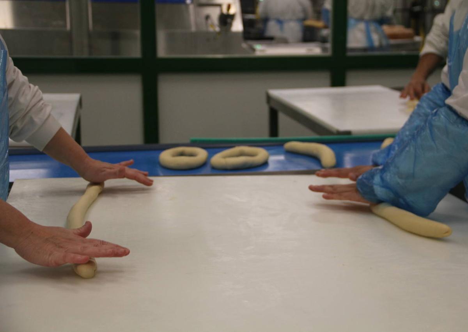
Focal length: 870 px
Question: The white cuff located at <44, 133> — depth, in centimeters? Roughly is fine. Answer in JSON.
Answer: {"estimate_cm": 179}

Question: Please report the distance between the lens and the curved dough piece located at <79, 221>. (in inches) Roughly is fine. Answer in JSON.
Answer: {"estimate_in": 64}

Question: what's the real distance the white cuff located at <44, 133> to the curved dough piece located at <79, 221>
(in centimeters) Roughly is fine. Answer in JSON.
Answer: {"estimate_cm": 26}

